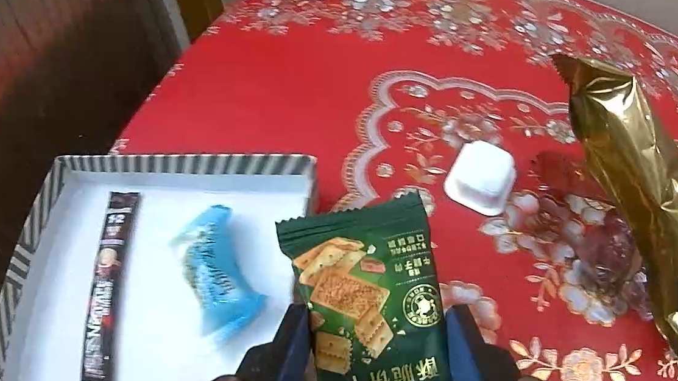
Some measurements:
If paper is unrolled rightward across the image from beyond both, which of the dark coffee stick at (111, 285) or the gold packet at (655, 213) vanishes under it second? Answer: the gold packet
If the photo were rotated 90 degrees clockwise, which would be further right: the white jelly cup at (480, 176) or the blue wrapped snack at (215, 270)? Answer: the white jelly cup
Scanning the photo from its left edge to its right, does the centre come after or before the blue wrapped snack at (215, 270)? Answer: after
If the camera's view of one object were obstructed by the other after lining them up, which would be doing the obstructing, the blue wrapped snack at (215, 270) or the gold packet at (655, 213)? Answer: the gold packet
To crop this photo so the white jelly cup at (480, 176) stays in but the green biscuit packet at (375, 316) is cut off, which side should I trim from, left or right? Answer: left
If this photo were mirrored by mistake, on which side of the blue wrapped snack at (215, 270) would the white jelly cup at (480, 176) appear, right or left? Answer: left
